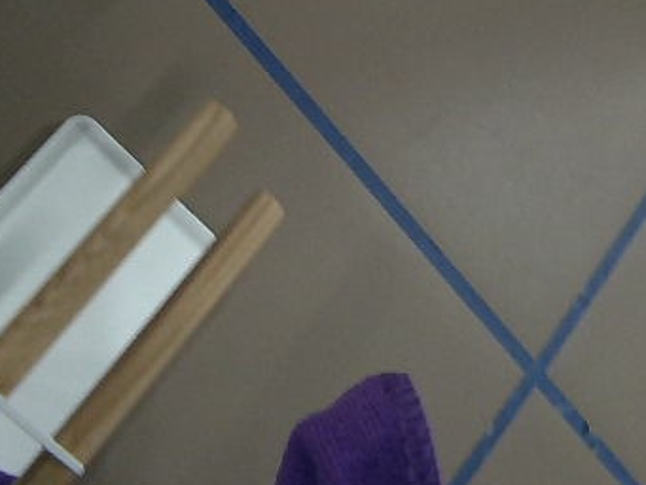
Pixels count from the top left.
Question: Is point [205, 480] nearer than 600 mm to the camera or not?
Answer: Yes

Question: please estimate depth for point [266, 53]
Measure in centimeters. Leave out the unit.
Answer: 46.5

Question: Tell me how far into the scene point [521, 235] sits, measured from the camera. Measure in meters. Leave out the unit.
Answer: 0.533

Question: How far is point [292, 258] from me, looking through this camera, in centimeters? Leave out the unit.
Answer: 46.5

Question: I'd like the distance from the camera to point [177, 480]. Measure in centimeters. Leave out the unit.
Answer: 43.0

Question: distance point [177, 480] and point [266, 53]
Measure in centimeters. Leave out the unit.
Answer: 22.2

